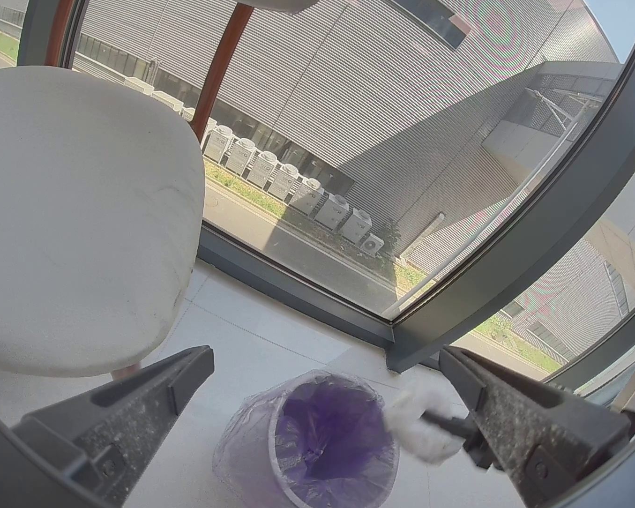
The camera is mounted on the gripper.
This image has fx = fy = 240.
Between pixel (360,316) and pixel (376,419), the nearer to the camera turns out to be pixel (376,419).
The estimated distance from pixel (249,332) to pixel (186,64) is 27 inches.
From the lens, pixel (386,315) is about 33 inches away.
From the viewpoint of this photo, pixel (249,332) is 24 inches away.
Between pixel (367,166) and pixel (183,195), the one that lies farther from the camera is pixel (367,166).
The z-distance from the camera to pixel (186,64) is 17 inches.
